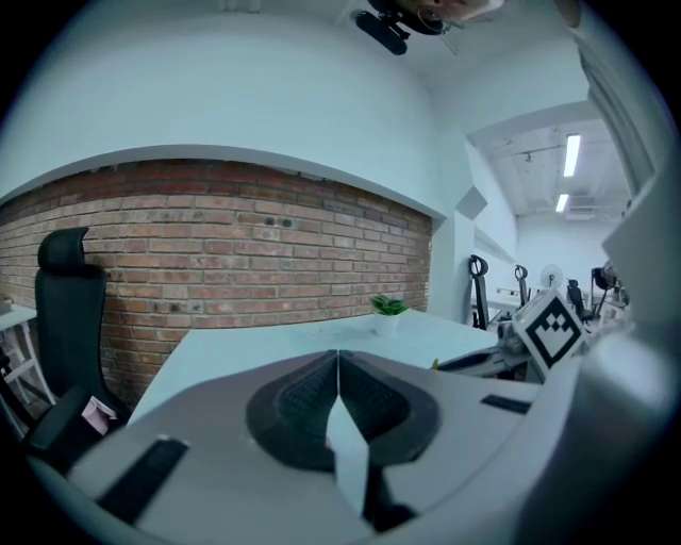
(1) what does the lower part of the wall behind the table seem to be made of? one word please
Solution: brick
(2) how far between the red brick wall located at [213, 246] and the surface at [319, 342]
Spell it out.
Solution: twenty-one inches
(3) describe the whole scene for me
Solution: it's a wide fisheye view of an office-like room, with a gripper's dark fingers close up at the bottom. past them is a pale table with a small potted plant, and a black high-backed chair stands to the left. on the right, the view opens into a bright area with more chairs, a fan and ceiling lights.
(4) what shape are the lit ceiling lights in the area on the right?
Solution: long, thin rectangles
